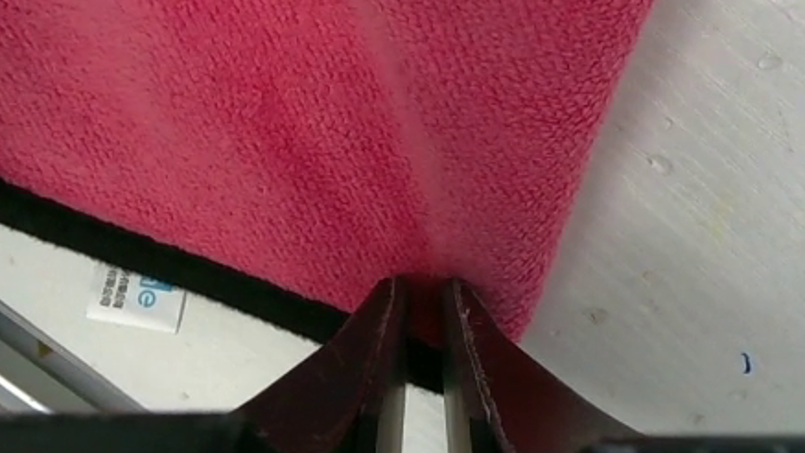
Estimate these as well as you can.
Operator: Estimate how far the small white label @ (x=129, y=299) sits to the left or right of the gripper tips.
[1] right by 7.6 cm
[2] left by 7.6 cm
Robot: 2
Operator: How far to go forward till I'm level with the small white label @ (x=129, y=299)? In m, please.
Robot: 0.019 m
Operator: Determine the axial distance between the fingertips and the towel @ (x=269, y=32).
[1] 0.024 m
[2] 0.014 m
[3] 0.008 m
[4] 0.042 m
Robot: 1
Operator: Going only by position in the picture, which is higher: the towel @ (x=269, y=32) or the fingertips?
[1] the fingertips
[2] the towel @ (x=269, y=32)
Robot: 2
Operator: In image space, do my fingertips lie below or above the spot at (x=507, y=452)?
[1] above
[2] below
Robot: 1
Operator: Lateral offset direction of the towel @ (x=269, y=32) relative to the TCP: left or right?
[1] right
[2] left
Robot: 2
